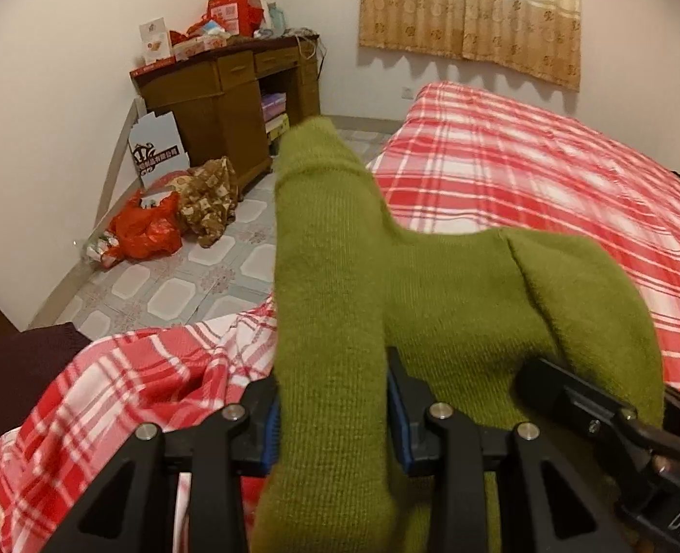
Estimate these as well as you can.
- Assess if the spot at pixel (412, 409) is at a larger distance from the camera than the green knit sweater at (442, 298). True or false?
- False.
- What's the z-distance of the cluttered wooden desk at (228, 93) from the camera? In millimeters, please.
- 1085 mm.
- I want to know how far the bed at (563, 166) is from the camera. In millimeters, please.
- 425 mm.
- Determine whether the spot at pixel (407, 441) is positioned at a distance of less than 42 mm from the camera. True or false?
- False.
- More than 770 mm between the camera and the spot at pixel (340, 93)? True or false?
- True.
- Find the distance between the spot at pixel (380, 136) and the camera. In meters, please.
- 1.941 m.
